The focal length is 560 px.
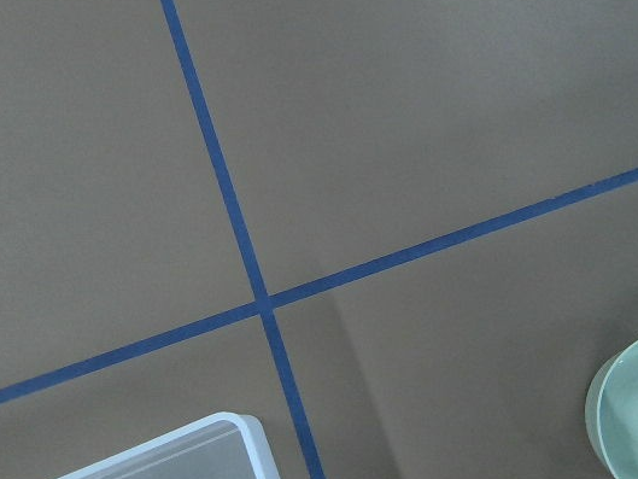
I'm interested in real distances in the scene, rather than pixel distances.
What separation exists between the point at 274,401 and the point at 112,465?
12.8 cm

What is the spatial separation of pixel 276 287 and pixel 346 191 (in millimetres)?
90

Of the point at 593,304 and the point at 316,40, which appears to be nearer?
the point at 593,304

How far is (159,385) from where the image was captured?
40.2 cm

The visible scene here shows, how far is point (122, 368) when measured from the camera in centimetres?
40.6

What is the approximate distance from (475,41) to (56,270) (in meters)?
0.371

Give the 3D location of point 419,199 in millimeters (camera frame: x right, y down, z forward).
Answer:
(76, -30, 426)

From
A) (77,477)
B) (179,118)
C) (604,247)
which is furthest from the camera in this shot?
(179,118)

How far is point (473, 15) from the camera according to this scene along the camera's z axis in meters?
0.458

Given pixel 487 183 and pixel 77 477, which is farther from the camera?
pixel 487 183

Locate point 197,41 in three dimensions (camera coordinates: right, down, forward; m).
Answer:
(-0.098, -0.160, 0.460)

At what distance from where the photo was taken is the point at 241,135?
1.447 feet

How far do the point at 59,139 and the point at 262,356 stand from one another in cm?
23.1

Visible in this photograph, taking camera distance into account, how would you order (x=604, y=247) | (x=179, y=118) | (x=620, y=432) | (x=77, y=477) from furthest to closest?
(x=179, y=118), (x=604, y=247), (x=620, y=432), (x=77, y=477)

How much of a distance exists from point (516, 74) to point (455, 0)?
8.1cm

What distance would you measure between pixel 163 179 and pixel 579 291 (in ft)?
1.063

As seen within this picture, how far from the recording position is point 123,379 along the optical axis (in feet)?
1.325

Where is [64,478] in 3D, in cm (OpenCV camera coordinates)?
(-13.2, 12.4, 29.4)

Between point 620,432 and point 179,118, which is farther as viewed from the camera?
point 179,118

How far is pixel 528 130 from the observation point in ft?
1.427

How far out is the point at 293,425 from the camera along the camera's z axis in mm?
393

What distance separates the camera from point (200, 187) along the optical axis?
17.04 inches

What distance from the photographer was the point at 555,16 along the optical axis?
456mm
